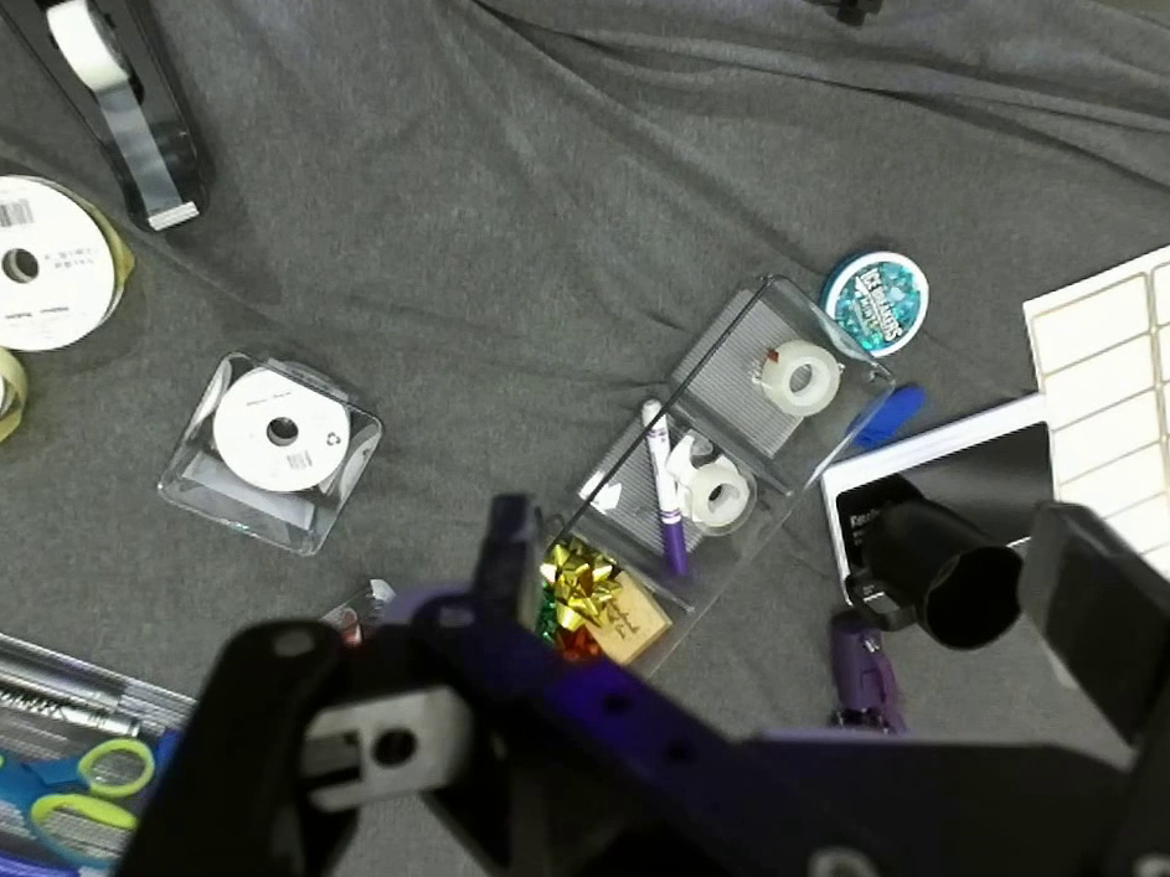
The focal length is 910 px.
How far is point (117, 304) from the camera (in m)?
0.569
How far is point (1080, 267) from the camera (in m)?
0.697
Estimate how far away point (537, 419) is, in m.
0.647
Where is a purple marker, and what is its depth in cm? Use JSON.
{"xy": [658, 440], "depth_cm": 64.8}
